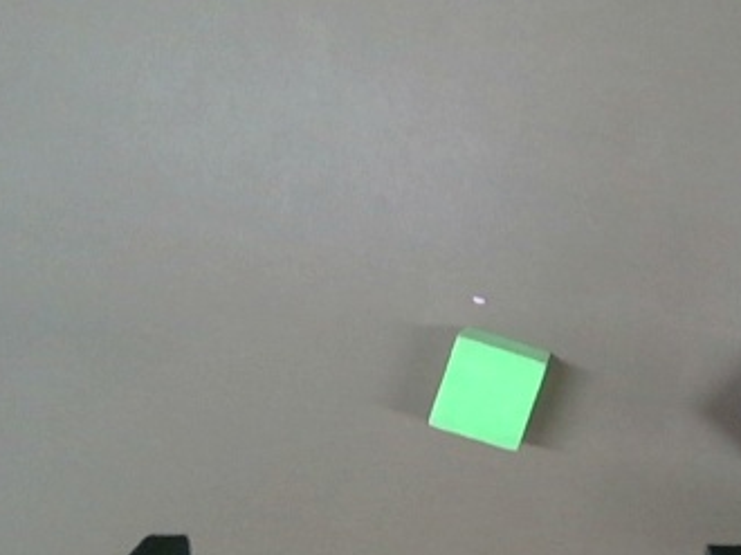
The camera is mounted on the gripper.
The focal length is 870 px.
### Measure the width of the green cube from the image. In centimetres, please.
6.3

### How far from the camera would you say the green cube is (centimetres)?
55.2

